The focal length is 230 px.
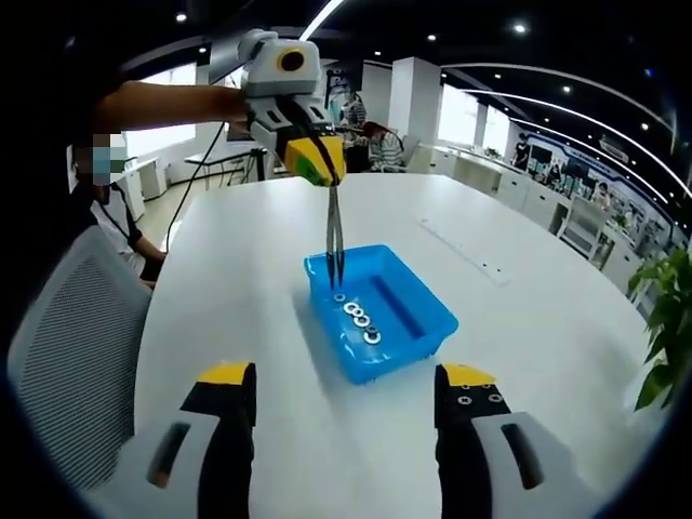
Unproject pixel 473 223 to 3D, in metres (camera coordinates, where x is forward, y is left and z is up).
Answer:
(0.574, -0.358, 0.117)

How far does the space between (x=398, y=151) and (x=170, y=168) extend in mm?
4131

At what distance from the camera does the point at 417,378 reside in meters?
0.212

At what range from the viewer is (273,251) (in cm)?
39.2

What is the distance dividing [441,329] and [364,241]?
26.5 centimetres

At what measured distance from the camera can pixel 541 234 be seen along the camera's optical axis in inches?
23.75

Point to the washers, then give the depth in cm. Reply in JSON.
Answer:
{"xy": [357, 316], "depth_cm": 27.5}

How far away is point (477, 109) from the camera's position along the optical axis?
4.146m

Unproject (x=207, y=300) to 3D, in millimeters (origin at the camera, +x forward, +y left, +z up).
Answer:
(281, 201, -51)

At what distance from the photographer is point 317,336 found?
0.831 ft

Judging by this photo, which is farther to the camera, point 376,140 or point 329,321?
point 376,140

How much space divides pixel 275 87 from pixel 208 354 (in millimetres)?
295

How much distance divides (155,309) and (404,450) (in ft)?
1.197

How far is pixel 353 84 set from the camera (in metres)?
1.477

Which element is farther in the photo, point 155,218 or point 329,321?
point 155,218

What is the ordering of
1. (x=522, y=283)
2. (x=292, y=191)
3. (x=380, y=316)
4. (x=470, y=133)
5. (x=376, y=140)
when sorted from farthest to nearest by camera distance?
(x=470, y=133) → (x=376, y=140) → (x=292, y=191) → (x=522, y=283) → (x=380, y=316)

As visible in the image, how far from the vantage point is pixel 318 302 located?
267mm

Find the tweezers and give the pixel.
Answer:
[335,243]

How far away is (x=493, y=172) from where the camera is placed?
8.691 feet
